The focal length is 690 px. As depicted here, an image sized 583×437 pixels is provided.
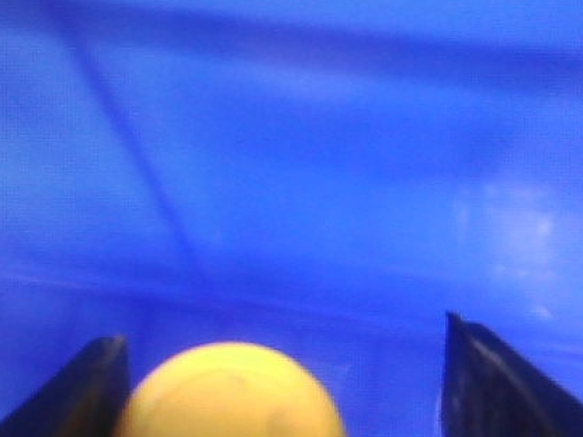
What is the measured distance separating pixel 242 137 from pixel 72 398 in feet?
0.143

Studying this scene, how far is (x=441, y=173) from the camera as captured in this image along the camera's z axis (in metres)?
0.104

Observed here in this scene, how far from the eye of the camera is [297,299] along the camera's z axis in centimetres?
17.2

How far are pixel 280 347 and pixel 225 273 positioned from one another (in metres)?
0.031

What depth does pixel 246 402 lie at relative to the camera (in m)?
0.100

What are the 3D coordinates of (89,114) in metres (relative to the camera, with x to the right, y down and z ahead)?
(-0.031, -0.016, 0.105)

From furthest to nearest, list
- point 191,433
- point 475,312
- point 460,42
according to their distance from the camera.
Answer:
1. point 475,312
2. point 191,433
3. point 460,42

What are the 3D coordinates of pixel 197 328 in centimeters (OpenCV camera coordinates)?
(-2.5, 2.9, 18.5)

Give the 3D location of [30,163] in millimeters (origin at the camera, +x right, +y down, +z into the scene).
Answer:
(-48, -10, 125)

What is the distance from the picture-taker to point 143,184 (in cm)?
12.5

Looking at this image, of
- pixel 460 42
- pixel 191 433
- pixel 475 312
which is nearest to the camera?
pixel 460 42

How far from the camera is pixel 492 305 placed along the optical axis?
15.3cm

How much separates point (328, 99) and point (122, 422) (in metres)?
0.056

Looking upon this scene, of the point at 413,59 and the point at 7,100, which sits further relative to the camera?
the point at 7,100

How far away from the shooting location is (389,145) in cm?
9.9

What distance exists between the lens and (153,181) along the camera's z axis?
4.84 inches

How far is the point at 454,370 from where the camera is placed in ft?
0.366

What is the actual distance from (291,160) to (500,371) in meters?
0.043

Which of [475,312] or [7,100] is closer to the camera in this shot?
[7,100]

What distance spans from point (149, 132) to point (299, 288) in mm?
68

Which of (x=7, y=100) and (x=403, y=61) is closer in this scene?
(x=403, y=61)

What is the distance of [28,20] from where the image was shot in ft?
0.280
